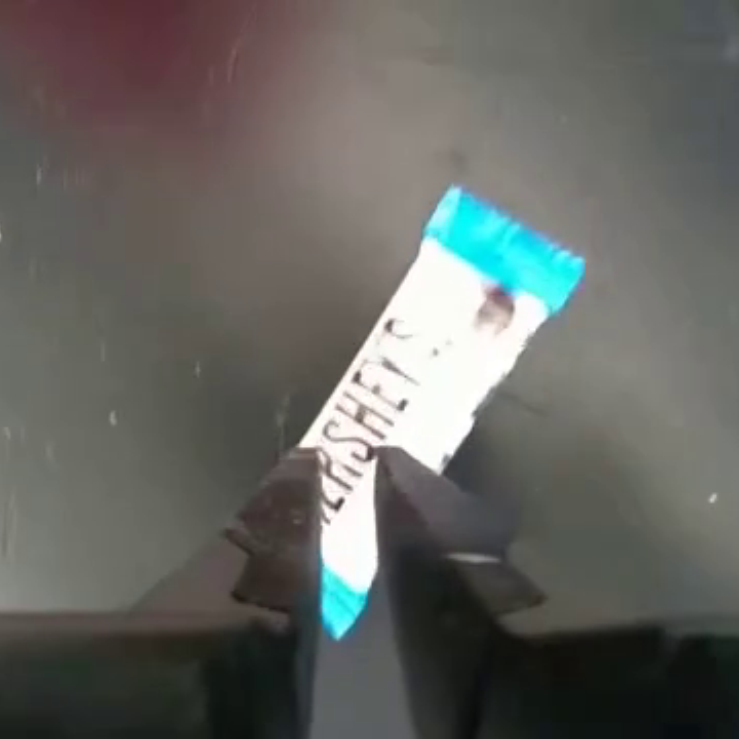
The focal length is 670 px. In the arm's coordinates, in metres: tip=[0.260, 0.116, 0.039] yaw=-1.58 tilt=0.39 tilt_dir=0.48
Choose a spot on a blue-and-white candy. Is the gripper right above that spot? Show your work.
Blue-and-white candy: pixel (423, 401)
Where the gripper would land: (372, 442)
Gap right in the picture ≈ 0.011 m
Gap up in the picture ≈ 0.013 m
Picture right, in the arm's axes = (cos(yaw), sin(yaw)) = (cos(-1.58), sin(-1.58)) = (-0.009, -1.000)
Picture up, in the arm's axes = (-sin(yaw), cos(yaw)) = (1.000, -0.009)
Move = gap right × picture right + gap up × picture up = 0.011 × (-0.009, -1.000) + 0.013 × (1.000, -0.009) = (0.013, -0.011) m
Target = tip + move = (0.260, 0.116) + (0.013, -0.011) = (0.273, 0.105) m
Distance to move = √(0.013² + (-0.011)²) = 0.017 m
Lined up (within 0.02 m)? 0.017 < 0.02, so yes
